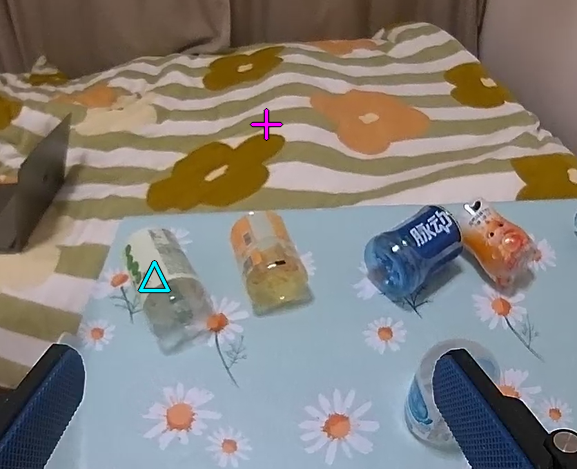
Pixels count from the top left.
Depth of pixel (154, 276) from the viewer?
About 37.0 centimeters
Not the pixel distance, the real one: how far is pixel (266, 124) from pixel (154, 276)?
About 66.0 centimeters
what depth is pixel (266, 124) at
About 95.8 centimeters
